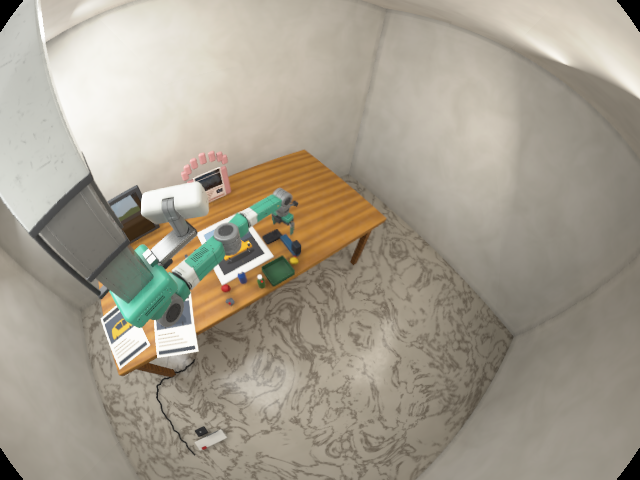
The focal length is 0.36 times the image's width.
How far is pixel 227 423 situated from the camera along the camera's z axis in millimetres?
1334

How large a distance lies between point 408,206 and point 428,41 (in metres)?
1.928

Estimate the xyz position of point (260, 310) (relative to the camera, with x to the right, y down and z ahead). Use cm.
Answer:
(-54.2, 64.3, 198.2)

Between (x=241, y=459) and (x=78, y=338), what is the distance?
2037 mm

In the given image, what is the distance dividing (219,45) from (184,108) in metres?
0.525

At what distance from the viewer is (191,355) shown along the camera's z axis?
162.7 centimetres

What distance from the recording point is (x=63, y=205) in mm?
192

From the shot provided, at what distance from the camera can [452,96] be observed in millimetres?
1570

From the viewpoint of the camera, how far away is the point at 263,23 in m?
1.112

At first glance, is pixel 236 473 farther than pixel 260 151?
No

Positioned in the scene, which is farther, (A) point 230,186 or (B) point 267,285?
(A) point 230,186

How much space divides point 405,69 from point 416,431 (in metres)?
3.434

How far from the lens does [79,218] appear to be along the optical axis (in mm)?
237

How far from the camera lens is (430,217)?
2483mm

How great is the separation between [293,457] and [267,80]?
3.050 meters

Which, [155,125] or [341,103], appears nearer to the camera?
[155,125]

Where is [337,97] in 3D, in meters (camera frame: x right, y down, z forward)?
(0.185, -1.510, 2.112)

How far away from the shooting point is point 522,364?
140.5 centimetres

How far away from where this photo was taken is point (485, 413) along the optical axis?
4.239 feet

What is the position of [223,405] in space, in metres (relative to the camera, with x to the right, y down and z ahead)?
(-0.789, 1.354, 1.424)

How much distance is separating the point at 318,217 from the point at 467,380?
2.188 metres
